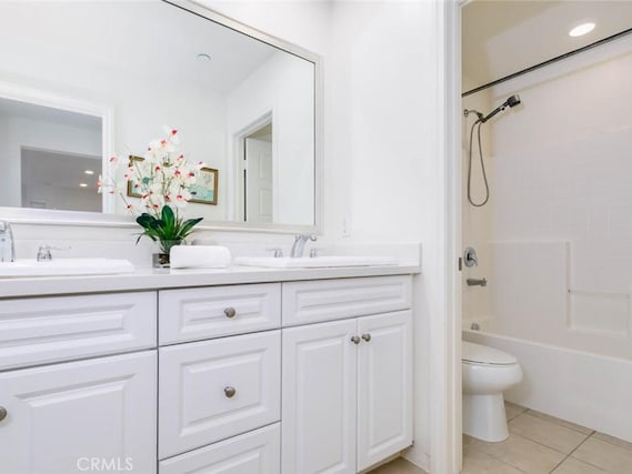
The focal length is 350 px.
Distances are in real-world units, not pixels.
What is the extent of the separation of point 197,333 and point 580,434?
79.0 inches

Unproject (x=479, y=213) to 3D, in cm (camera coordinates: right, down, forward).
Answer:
(123, -18, 264)

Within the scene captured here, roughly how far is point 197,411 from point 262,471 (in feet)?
1.02

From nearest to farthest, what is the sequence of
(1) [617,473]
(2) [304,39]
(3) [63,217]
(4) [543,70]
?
(3) [63,217] → (1) [617,473] → (2) [304,39] → (4) [543,70]

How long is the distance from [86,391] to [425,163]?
4.51 feet

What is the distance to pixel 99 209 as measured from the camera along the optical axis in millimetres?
1285

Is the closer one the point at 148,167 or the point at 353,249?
the point at 148,167

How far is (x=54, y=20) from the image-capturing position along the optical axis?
1.24 meters

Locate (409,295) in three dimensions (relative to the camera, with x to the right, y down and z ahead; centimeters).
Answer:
(39, 25, 147)

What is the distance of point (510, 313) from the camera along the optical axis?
2549 mm

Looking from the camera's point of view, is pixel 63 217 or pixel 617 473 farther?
pixel 617 473

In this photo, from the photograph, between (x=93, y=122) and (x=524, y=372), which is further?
(x=524, y=372)

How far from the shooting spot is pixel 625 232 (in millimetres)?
2094

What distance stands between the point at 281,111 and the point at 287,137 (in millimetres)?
133

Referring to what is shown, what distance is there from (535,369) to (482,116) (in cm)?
173

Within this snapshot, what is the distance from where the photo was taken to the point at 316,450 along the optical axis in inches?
45.3

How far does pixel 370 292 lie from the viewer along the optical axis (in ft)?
4.37

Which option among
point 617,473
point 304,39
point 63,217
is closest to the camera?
point 63,217

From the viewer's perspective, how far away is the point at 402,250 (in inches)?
60.7

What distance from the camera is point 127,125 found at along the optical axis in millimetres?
1366

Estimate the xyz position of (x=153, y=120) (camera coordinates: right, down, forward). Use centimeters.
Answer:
(-67, -48, 143)

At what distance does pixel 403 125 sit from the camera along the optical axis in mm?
1571

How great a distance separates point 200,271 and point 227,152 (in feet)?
2.46
